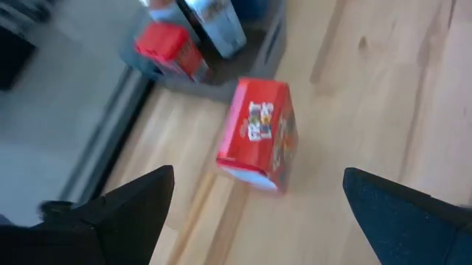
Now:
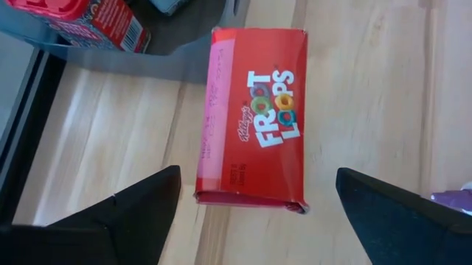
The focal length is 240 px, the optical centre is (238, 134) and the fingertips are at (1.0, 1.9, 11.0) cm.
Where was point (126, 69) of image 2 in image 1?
[193, 93]
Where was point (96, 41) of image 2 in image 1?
[178, 73]
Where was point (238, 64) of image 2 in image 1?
[249, 100]
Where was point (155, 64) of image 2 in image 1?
[211, 92]
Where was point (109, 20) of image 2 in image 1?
[188, 61]
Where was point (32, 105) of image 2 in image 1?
[129, 113]
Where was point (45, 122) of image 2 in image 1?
[132, 127]
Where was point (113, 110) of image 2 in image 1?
[180, 121]
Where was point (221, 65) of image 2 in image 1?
[238, 98]
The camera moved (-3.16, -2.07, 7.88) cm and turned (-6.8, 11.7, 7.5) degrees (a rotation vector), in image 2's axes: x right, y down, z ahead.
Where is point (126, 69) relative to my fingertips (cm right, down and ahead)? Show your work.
Match in image 1: (193, 93)
Lens distortion: small
With the camera's turn undone = (193, 93) rotated by (6.8, -11.7, -7.5) degrees = (130, 69)
Disparity in x = 130 - 126 = 4 px, too small to triangulate
Depth: about 22.4 cm
Right of the camera = (x - centre x) * depth / focal length = (126 - 238) * 22.4 / 240 = -10.5 cm
Down from the camera = (y - centre y) * depth / focal length = (69 - 134) * 22.4 / 240 = -6.1 cm
From the fingertips = (right, down, depth) - fingertips = (-10.5, -6.1, 22.4) - (1.0, 1.9, 11.0) = (-11.5, -8.0, 11.4) cm
Would closing now pinch that exact spot? no
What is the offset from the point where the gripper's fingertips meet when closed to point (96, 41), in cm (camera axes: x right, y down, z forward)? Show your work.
Match in image 1: (178, 73)
Lens distortion: small, but the parallax is too slight for a reliable depth
Depth: about 19.5 cm
Right of the camera: about -11.6 cm
Down from the camera: about -7.7 cm
From the fingertips = (right, down, depth) - fingertips = (-11.6, -7.7, 19.5) - (1.0, 1.9, 11.0) = (-12.6, -9.6, 8.5) cm
Would closing now pinch that exact spot? no
